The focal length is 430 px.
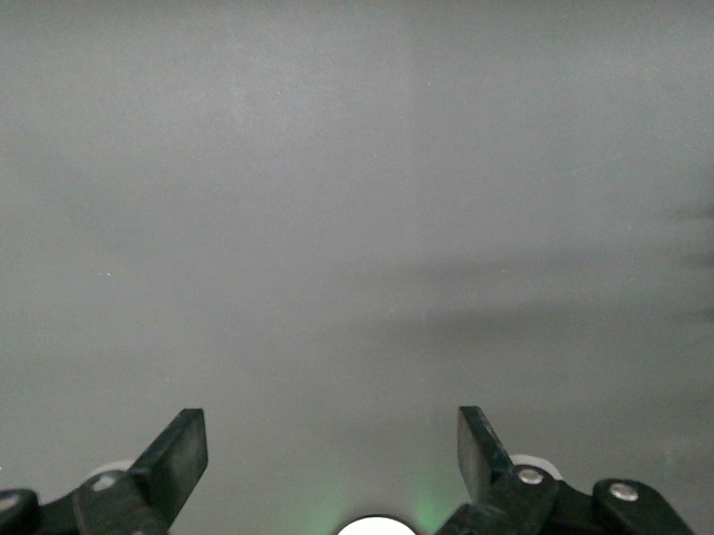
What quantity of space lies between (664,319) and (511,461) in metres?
0.606

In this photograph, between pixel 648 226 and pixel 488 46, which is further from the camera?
pixel 648 226

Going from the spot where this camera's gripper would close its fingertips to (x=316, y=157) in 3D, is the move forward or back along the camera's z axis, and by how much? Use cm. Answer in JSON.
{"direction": "forward", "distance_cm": 38.1}

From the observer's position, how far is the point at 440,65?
1.689ft

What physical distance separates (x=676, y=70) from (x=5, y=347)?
962mm

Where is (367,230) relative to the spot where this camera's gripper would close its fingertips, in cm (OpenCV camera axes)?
(2.0, -11.7, 40.3)

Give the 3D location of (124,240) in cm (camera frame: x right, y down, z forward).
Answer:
(-31.7, -4.3, 57.7)

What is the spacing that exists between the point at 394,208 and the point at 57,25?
1.507 ft

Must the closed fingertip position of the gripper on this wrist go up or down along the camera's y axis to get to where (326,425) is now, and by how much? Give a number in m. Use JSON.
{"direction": "down", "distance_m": 0.165}

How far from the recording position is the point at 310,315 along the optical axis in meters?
0.599

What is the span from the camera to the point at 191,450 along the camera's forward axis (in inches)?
5.43

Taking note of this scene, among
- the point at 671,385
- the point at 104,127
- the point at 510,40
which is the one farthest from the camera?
the point at 671,385

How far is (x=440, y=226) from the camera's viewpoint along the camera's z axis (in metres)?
0.564

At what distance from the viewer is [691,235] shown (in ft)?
1.840

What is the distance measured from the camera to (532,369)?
61.3 centimetres

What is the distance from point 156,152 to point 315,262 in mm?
245

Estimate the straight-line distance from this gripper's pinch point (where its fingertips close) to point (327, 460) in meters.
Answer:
0.544

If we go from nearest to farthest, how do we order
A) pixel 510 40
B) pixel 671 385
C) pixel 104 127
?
pixel 510 40
pixel 104 127
pixel 671 385

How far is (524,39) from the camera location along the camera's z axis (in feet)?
1.660

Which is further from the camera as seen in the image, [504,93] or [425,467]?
[425,467]

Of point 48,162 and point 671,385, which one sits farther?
point 671,385

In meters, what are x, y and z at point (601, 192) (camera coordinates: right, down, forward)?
(0.308, -0.102, 0.549)

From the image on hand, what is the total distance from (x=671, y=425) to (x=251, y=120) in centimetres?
72.9

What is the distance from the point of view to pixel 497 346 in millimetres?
605

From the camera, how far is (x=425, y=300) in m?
0.590

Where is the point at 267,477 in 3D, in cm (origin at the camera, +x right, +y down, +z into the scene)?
(-14.5, 31.9, 66.8)

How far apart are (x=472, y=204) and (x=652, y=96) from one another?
0.247m
